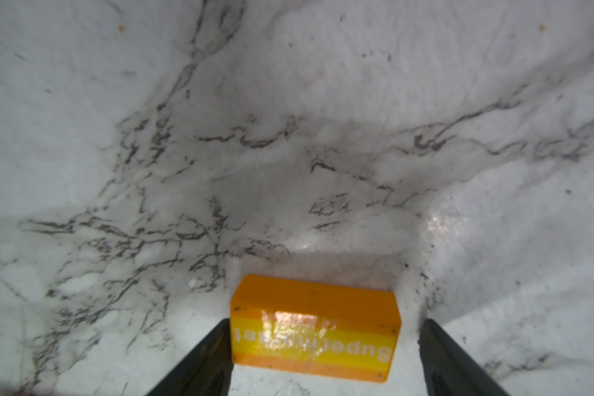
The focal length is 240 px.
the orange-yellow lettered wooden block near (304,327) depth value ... 8.1 cm.
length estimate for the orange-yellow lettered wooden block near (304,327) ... 5.6 cm.
